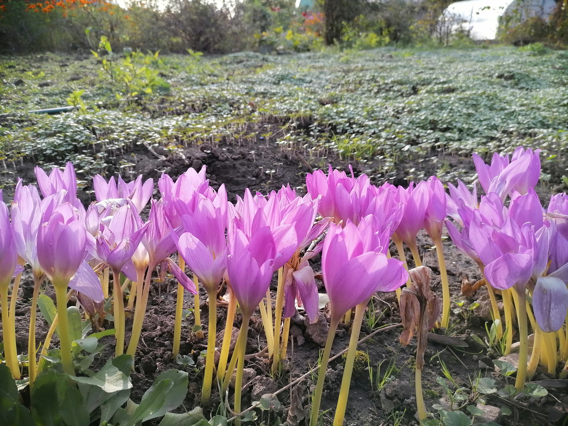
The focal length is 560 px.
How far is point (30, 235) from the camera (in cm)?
41.0
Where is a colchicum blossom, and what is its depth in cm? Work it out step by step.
Location: (61, 263)
Opposite edges: (60, 205), (66, 372)
Size in pixels = √((66 - 60)² + (372 - 205)²) = 167 px
True size ≈ 11.5 cm
Distance = focal length · true size / size in pixels = 560 · 11.5 / 167 = 38.6 cm
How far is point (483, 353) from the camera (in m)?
0.58
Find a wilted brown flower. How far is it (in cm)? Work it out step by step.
Location: (419, 311)
Opposite edges: (417, 367), (420, 266)
Size in pixels = √((420 - 417)² + (367 - 266)²) = 101 px
True size ≈ 7.8 cm
Distance = focal length · true size / size in pixels = 560 · 7.8 / 101 = 43.2 cm
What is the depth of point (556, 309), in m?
0.40
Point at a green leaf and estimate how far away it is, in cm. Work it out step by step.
Location: (107, 379)
Opposite edges: (69, 376), (129, 380)
Size in pixels = √((129 - 69)² + (380 - 376)²) = 60 px
True size ≈ 4.4 cm
Distance = focal length · true size / size in pixels = 560 · 4.4 / 60 = 41.1 cm
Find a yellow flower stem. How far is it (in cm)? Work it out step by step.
Location: (210, 348)
Opposite edges: (204, 404), (215, 289)
Size in pixels = √((215 - 204)² + (404 - 289)²) = 116 px
True size ≈ 9.4 cm
Distance = focal length · true size / size in pixels = 560 · 9.4 / 116 = 45.4 cm
